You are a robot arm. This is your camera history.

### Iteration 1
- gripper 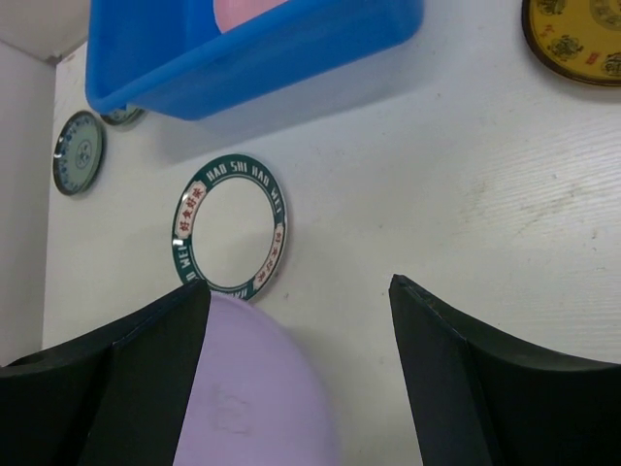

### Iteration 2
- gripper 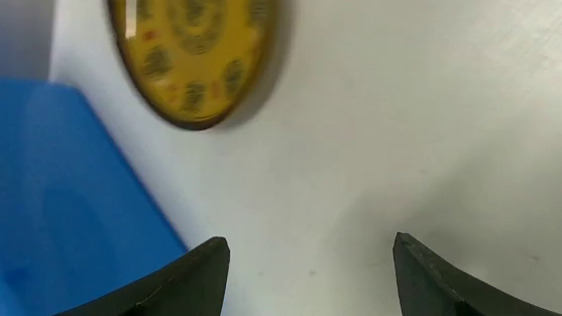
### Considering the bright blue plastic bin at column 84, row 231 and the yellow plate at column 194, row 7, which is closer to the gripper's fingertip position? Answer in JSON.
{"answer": "yellow plate"}

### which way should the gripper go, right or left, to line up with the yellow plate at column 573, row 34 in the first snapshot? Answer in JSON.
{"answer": "right"}

